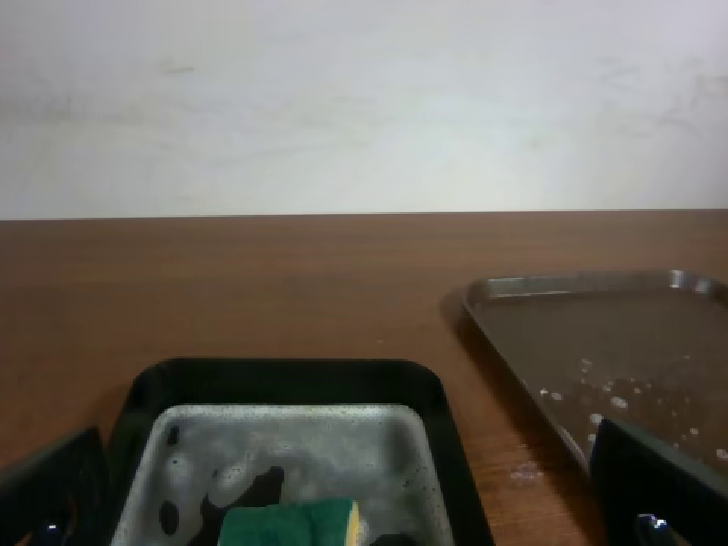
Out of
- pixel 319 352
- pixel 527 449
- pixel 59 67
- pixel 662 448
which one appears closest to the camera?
pixel 662 448

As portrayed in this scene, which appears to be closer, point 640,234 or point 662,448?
point 662,448

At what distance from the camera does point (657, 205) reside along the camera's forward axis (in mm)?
765

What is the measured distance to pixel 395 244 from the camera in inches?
22.83

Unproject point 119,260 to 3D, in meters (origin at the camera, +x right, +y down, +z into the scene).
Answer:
(-0.251, -0.013, 0.498)

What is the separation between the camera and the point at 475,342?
42.6 centimetres

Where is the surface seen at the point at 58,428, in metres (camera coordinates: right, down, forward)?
(-0.194, 0.099, 0.305)

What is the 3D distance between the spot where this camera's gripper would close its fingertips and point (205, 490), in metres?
0.213

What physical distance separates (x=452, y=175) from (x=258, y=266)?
0.298 m

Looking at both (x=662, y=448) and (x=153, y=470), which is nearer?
(x=662, y=448)

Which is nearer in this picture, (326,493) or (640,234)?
(326,493)

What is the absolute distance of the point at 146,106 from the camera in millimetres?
532

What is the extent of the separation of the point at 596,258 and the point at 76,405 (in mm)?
555

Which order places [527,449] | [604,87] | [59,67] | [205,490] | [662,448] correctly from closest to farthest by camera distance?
[662,448]
[205,490]
[527,449]
[59,67]
[604,87]

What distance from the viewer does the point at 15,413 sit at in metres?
0.313

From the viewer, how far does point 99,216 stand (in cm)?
57.6

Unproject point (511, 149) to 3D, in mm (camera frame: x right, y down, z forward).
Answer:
(197, -165, 660)

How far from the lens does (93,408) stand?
0.323m

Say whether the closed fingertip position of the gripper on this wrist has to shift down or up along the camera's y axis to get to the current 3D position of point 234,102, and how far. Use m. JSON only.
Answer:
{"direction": "up", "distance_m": 0.226}

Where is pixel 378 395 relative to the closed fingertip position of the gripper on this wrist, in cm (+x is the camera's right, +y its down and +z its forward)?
(1.3, 4.8, 23.6)

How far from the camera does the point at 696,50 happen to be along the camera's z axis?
25.71 inches

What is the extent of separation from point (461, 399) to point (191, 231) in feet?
1.213

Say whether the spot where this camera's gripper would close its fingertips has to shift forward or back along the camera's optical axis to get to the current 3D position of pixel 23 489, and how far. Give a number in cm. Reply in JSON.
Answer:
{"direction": "back", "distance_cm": 2.5}

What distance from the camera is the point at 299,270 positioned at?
511mm

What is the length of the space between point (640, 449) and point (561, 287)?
18.01 inches

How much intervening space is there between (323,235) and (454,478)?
0.363 m

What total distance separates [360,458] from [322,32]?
447 millimetres
